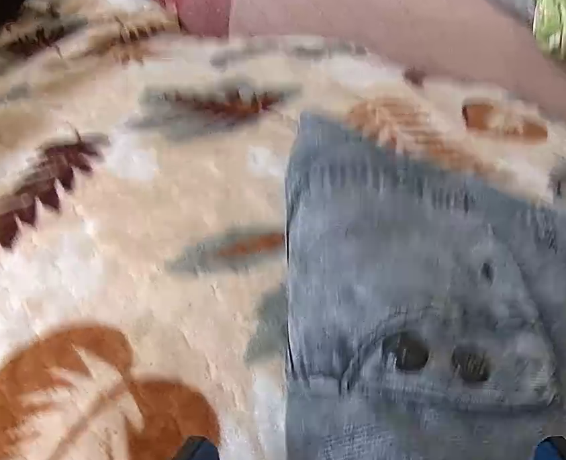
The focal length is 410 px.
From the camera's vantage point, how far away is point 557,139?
44.9 cm

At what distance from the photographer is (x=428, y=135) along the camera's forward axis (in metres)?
0.363

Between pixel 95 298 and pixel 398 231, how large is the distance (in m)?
0.147

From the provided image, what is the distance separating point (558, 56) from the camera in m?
0.481

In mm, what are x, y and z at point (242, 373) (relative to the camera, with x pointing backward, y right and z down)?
(-167, -19, 59)

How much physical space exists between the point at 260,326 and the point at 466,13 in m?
0.567

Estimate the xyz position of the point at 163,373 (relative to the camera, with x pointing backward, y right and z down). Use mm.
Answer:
(-163, -53, 57)

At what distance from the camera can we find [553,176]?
36.2 centimetres

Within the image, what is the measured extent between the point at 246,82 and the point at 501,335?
0.345 metres

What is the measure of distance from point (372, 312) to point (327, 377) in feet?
0.086

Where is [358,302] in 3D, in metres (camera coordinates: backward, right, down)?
(-0.134, 0.025, 0.024)

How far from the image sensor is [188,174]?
0.884ft

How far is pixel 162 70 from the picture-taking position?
0.413m

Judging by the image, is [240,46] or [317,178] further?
[240,46]

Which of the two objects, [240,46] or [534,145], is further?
[240,46]

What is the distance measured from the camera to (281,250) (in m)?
0.227

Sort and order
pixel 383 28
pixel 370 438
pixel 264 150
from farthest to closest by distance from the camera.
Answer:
1. pixel 383 28
2. pixel 264 150
3. pixel 370 438

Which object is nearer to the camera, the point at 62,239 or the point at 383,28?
the point at 62,239

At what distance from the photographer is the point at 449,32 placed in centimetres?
53.2

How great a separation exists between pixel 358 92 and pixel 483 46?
28.4cm

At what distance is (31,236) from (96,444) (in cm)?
13.9

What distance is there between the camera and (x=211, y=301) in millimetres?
196

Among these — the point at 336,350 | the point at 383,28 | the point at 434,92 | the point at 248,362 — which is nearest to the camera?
the point at 336,350
